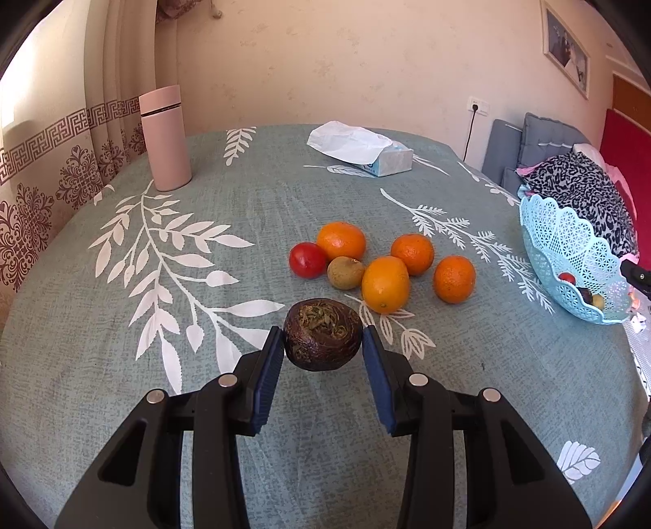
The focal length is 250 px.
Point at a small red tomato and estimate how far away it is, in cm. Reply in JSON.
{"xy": [308, 259], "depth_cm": 19.3}
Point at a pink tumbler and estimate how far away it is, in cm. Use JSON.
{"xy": [163, 129], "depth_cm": 25.9}
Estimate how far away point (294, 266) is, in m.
0.20
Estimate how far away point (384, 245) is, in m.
0.24
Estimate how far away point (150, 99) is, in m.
0.22
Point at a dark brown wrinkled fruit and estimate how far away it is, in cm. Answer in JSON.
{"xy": [322, 329], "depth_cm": 11.3}
